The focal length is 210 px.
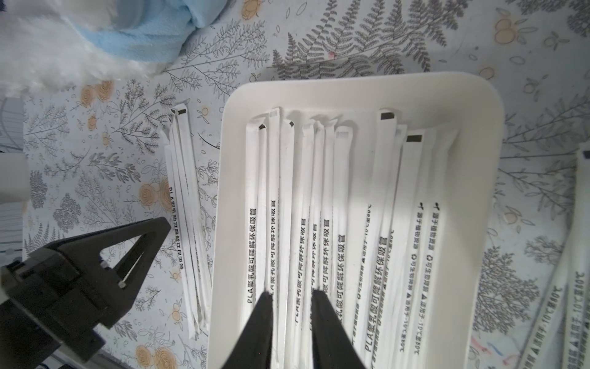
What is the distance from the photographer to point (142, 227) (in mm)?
204

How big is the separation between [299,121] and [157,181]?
196mm

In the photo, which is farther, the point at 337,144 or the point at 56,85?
the point at 56,85

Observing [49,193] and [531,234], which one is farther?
[49,193]

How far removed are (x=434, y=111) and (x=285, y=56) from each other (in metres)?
0.135

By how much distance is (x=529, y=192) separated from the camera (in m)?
0.141

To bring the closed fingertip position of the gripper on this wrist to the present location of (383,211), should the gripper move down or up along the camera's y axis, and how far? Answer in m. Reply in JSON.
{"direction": "up", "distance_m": 0.031}

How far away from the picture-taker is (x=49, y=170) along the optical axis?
1.108 feet

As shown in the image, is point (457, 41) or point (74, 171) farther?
point (74, 171)

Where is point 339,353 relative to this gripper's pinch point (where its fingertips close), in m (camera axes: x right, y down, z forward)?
(0.013, -0.004, -0.034)

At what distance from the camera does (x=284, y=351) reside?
19.3 cm

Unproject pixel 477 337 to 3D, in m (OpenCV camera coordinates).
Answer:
(0.139, 0.106, 0.154)

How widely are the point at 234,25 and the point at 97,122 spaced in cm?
24.3

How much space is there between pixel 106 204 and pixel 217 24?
0.885ft

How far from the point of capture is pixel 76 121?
30.9 centimetres

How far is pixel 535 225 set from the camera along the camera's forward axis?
5.53 inches

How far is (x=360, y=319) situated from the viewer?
6.74 inches

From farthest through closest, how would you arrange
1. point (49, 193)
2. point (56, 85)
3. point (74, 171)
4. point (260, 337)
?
point (49, 193) > point (74, 171) > point (56, 85) > point (260, 337)

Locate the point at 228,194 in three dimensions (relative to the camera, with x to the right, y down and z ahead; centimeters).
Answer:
(-5.7, 0.8, 18.8)

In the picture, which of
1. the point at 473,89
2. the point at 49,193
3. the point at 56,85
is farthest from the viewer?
the point at 49,193

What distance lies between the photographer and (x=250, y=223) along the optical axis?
0.203 metres

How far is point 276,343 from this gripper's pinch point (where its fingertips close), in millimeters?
137

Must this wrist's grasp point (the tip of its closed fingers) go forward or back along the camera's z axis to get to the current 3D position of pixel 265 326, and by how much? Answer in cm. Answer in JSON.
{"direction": "back", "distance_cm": 2.4}

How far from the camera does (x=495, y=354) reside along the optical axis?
5.93 inches

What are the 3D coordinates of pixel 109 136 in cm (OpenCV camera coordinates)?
(-25.2, -6.1, 28.6)

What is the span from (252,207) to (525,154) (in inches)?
8.33

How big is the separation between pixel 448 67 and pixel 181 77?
26.1 centimetres
